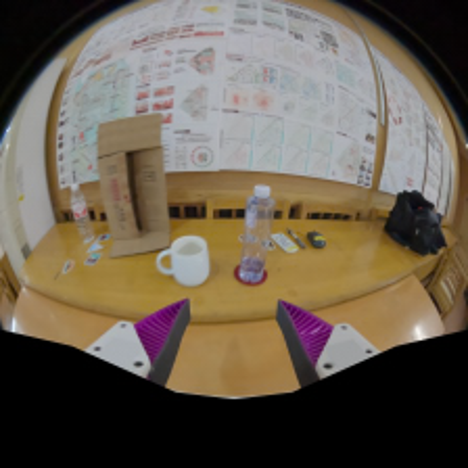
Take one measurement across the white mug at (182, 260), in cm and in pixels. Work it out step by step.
Actual size ≈ 11.5 cm
Endpoints: (182, 237), (182, 285)
Apparent size = 285 − 237 = 48 px
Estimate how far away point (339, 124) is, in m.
0.61
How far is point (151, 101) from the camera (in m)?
0.50
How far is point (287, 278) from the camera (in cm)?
46.9
